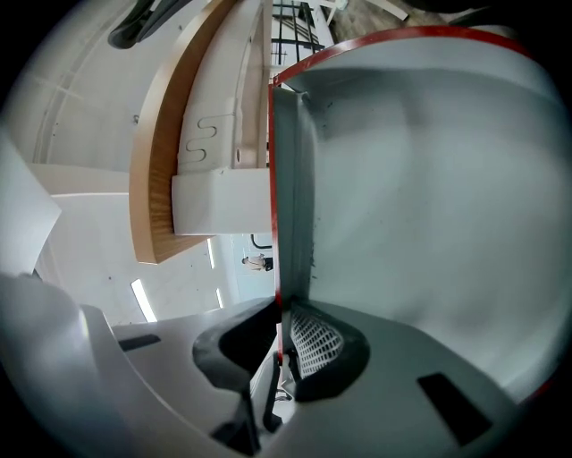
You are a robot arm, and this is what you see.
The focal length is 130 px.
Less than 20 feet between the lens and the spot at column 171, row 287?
yep
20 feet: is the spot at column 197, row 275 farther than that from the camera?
nope
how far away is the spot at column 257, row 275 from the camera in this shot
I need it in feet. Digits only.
18.3
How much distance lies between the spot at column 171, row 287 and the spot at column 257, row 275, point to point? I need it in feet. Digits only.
10.9
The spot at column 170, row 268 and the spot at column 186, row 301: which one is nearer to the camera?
spot at column 170, row 268
